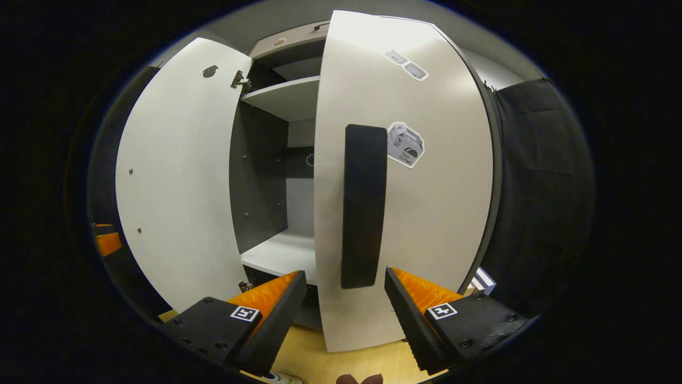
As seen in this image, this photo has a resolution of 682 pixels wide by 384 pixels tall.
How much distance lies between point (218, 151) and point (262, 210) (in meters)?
0.252

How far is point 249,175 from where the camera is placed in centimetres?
39.5

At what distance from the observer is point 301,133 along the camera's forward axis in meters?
0.562

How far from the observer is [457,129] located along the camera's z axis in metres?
0.175

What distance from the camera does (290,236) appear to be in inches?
21.39

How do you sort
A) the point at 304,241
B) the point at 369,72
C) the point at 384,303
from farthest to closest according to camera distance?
the point at 304,241
the point at 384,303
the point at 369,72

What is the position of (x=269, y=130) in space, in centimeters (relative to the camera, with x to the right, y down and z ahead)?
(-22.3, -22.8, 45.1)

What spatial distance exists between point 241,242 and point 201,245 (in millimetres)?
139

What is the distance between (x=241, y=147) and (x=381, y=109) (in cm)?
33.6

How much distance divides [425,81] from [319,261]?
32.1 centimetres

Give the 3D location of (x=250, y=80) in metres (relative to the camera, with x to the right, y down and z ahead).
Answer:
(-0.234, -0.335, 0.287)

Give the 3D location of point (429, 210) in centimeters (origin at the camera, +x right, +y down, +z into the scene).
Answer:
(11.1, 2.1, 19.6)

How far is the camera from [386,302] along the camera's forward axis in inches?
8.82

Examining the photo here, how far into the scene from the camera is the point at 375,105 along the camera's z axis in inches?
7.02

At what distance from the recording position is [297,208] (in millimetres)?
619

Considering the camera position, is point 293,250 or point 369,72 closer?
point 369,72

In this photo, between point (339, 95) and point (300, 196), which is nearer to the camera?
point (339, 95)

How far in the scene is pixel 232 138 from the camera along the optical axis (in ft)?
1.009

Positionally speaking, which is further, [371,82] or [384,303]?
[384,303]

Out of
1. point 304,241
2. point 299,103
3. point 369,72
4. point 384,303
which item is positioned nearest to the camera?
point 369,72

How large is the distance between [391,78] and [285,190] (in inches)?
21.31

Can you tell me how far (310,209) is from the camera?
23.93 inches

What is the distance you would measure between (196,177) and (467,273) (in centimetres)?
51.9
